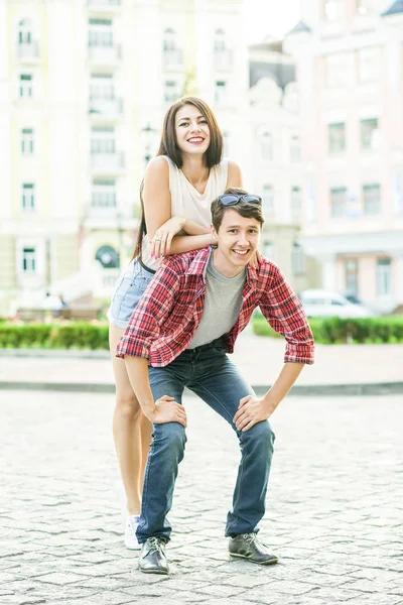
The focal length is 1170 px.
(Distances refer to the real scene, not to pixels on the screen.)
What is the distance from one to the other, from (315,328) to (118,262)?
28.5 m

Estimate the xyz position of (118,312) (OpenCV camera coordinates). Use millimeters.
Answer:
(-381, 44, 5371)

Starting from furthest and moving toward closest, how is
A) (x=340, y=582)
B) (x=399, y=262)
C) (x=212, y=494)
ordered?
(x=399, y=262)
(x=212, y=494)
(x=340, y=582)

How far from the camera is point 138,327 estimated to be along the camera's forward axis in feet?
15.8

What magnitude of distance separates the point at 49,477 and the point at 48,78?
48.6 metres

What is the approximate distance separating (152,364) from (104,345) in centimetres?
1914

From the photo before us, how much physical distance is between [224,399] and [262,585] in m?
0.84

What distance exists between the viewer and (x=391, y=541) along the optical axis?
18.1 feet

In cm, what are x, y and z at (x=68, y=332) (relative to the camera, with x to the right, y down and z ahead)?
(-281, 63, 2470)

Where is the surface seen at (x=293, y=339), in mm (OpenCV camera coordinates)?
(400, 160, 5086)

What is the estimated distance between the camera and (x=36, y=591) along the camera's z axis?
4.56 metres

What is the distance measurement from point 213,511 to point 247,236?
85.3 inches

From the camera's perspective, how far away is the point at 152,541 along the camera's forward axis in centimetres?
492

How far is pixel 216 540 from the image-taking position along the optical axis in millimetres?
5598

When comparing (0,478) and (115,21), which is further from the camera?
(115,21)

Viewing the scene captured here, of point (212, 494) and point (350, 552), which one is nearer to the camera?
point (350, 552)

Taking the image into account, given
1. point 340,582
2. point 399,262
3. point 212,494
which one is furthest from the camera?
point 399,262

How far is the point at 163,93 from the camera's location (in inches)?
2207

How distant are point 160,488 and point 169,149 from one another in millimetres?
1493

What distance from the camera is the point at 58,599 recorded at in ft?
14.5

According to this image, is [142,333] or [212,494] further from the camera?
[212,494]

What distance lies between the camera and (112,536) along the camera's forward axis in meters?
5.73

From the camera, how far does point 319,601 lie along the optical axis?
437 cm
